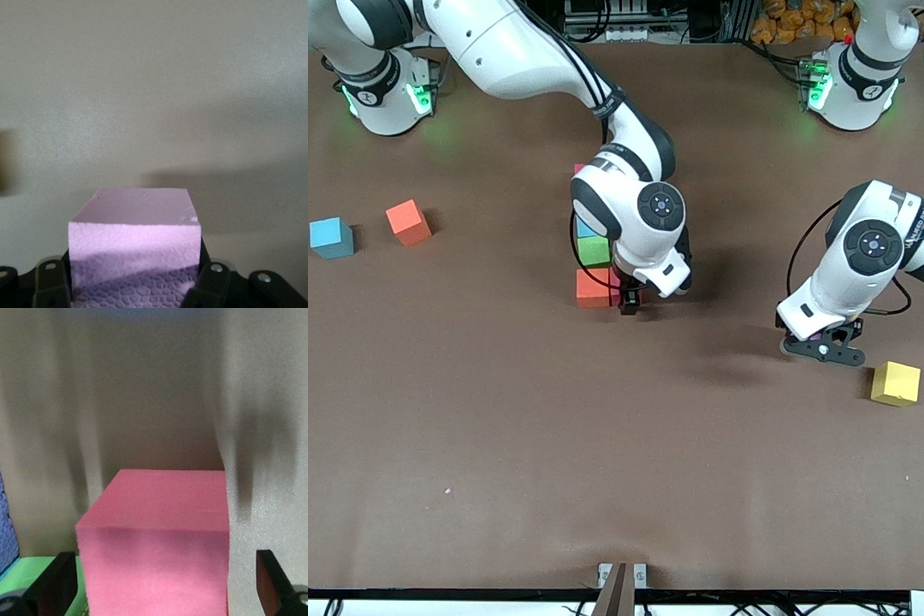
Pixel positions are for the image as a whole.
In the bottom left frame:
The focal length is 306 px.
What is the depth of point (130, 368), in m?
0.159
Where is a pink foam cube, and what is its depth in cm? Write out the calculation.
Location: (157, 545)
Endpoints: (79, 550), (228, 550)
Size in the image = 228 - 79 = 149 px
Physical size ~ 5.8 cm
Depth = focal length * physical size / size in the image = 306 * 5.8 / 149 = 11.9 cm
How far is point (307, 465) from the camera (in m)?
0.167
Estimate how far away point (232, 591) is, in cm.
19.3
